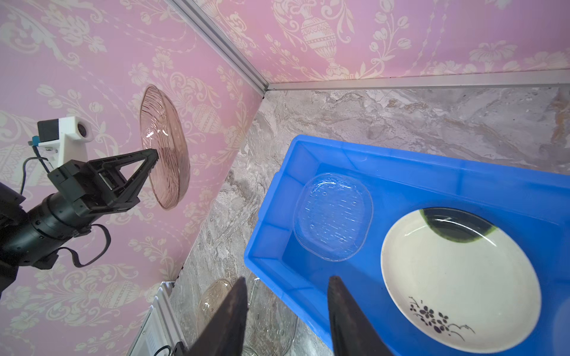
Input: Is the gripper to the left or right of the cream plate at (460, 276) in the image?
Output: left
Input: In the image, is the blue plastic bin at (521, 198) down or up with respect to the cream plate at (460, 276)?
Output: up
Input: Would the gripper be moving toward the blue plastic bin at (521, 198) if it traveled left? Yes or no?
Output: no
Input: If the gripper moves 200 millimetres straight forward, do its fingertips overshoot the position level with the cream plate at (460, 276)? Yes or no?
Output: yes
